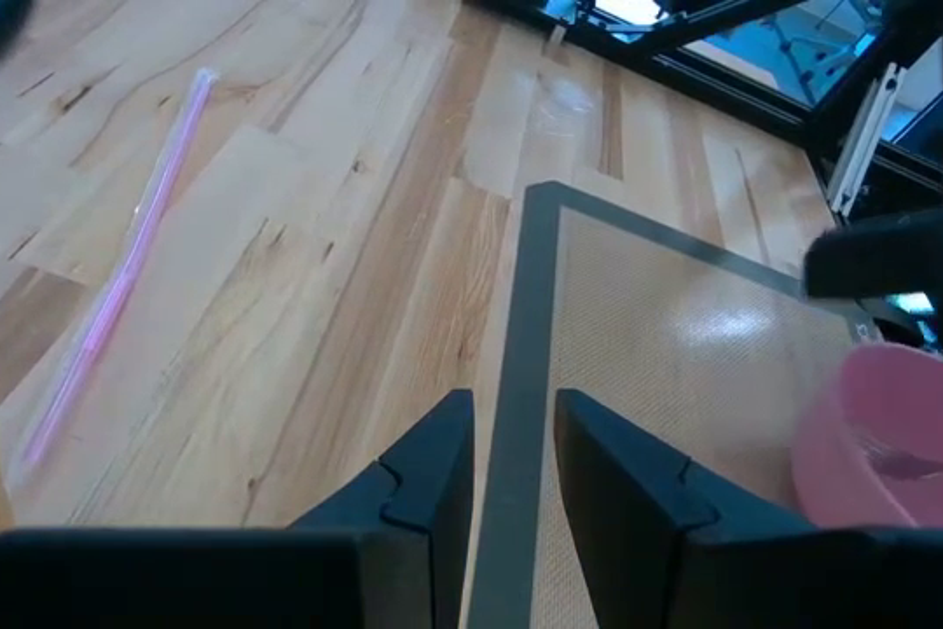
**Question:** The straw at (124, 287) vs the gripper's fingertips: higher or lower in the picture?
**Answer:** Higher

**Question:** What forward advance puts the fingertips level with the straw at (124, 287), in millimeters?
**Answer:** 151

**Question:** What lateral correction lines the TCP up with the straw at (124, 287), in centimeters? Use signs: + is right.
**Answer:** -16.8

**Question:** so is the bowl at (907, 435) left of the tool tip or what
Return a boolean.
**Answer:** False

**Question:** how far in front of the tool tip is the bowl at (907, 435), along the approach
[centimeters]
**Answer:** 20.8

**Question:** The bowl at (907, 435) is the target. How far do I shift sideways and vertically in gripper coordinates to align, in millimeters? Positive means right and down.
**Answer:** [264, 132]

